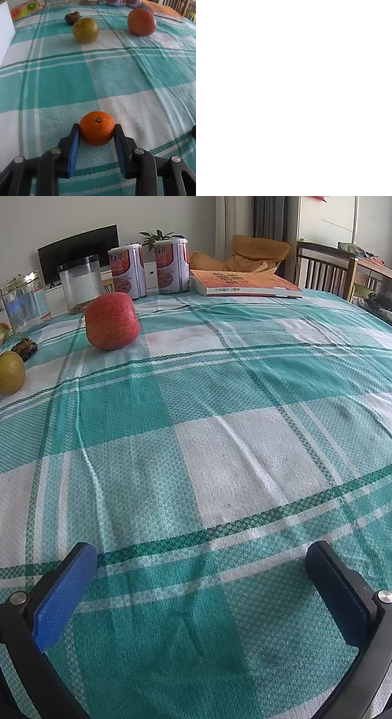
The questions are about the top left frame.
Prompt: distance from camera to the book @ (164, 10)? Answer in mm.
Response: 391 millimeters.

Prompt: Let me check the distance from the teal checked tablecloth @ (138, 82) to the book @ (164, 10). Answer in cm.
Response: 47.4 centimeters.

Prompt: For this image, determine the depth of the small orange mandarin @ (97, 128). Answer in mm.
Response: 104 millimeters.

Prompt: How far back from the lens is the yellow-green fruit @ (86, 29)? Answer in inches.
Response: 7.5 inches.

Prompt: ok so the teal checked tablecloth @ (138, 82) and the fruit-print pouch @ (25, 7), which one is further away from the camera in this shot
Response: The fruit-print pouch.

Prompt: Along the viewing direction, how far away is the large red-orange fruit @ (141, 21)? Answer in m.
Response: 0.216 meters.

